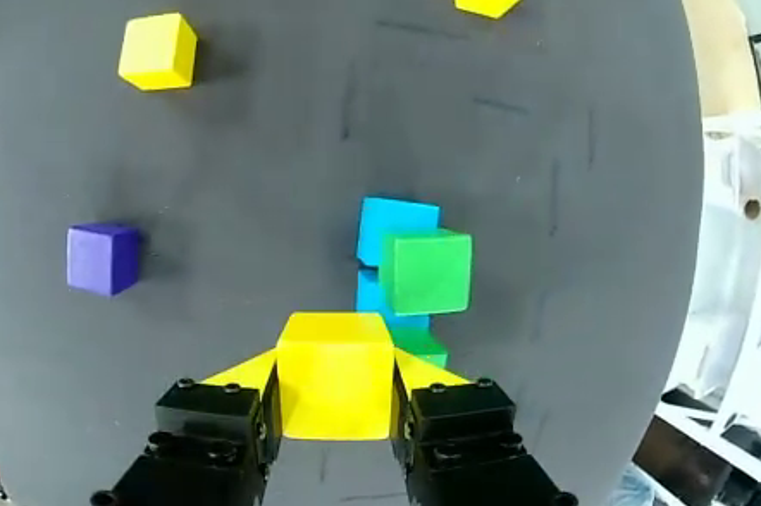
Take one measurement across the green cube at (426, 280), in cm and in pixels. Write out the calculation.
Real size ≈ 3.1 cm
Endpoints: (426, 231), (426, 314)
Size in the image = 314 - 231 = 83 px
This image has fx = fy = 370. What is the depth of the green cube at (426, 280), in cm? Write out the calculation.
Distance from the camera = focal length · real size / size in the image = 370 · 3.1 / 83 = 13.8 cm
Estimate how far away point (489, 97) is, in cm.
18.4
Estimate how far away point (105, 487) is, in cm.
18.1
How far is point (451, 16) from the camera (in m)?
0.178
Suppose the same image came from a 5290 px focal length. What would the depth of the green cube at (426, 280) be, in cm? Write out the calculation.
Distance from the camera = focal length · real size / size in the image = 5290 · 3.1 / 83 = 197.6 cm
